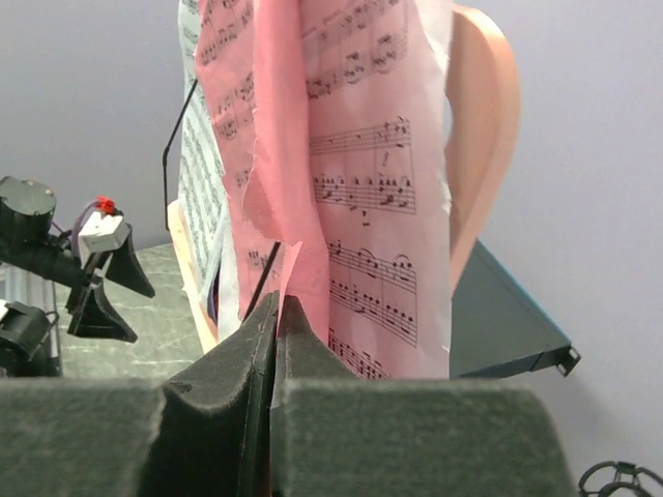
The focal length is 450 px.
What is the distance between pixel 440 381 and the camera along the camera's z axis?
0.110ft

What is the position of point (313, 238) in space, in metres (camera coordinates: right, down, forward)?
(-0.007, -0.003, 0.154)

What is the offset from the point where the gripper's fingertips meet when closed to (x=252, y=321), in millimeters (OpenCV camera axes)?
(-3, 0, -37)

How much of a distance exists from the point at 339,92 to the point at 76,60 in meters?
0.80

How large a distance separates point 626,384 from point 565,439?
0.16 metres

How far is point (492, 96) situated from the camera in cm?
11.1

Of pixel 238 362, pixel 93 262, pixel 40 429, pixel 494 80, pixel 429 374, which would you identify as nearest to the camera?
pixel 40 429

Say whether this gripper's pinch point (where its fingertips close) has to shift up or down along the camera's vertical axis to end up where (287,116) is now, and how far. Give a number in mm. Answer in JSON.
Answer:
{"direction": "up", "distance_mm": 60}

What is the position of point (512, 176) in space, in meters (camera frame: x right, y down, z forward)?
(0.285, -0.114, 0.734)

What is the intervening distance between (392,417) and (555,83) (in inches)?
28.36

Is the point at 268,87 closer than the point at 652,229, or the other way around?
the point at 268,87

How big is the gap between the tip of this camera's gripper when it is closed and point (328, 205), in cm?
3.8

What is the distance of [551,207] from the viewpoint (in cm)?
68.4

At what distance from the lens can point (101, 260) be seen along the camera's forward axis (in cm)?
55.9

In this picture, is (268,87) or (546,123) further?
(546,123)

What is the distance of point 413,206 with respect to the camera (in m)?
0.13

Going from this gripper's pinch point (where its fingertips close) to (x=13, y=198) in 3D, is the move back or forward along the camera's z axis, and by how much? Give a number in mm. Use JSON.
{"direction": "forward", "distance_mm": 340}

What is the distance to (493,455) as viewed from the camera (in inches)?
1.21

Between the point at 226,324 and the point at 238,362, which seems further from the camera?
the point at 226,324

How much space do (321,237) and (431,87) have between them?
63 mm

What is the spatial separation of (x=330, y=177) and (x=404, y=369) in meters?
0.07

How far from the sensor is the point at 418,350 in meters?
0.14

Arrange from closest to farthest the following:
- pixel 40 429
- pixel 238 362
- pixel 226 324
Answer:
pixel 40 429 < pixel 238 362 < pixel 226 324

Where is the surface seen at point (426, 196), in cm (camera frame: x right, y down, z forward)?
(2.5, -1.4, 12.3)

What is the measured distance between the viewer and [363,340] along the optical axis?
0.16 metres

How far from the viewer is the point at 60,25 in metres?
0.70

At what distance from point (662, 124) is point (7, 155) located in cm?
101.5
